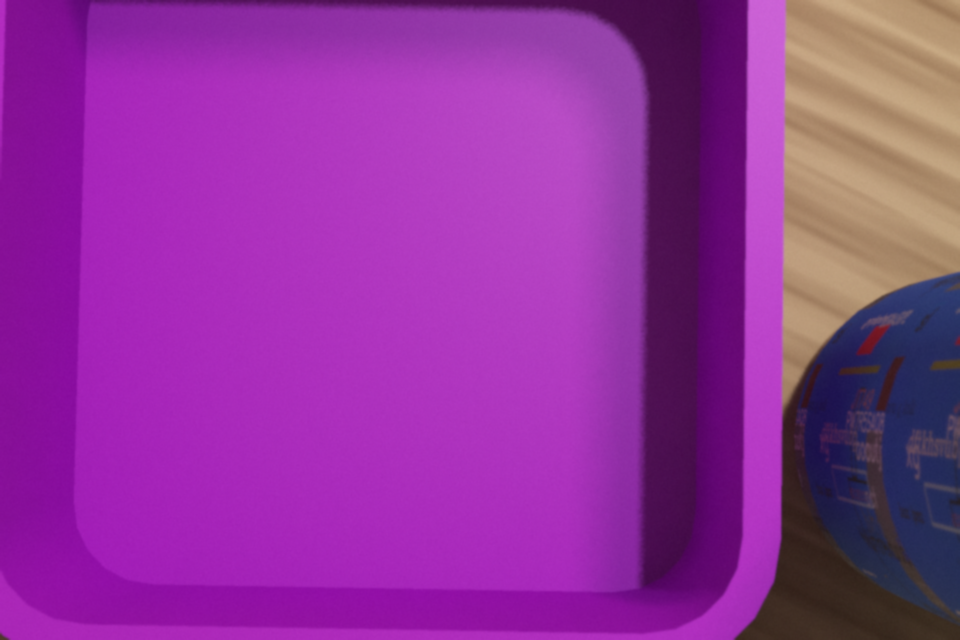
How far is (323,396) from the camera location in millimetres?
342

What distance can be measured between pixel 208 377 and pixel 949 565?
0.162 metres

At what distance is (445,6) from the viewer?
34.6 centimetres

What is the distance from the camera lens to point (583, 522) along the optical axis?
341 mm

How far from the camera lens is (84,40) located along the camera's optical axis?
13.50 inches

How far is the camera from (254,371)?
342mm

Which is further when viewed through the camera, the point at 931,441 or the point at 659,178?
the point at 659,178

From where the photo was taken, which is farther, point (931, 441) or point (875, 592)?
point (875, 592)

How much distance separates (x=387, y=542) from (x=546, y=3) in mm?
117

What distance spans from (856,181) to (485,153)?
7.8cm

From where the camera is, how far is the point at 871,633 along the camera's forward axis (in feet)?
1.126

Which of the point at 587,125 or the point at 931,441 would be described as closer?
the point at 931,441

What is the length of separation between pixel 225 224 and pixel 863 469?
0.141 meters

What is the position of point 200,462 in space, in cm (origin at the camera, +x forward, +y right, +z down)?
(34.1, -5.7, 2.9)

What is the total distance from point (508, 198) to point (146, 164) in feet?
0.247

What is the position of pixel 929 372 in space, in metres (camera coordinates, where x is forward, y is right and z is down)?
(0.248, 0.067, 0.008)

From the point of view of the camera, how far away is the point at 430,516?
0.341 metres

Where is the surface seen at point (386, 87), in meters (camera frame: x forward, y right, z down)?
(0.345, -0.019, -0.048)

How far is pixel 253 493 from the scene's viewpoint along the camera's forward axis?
0.341 meters

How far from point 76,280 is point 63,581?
0.213 feet

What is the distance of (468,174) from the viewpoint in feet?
1.129
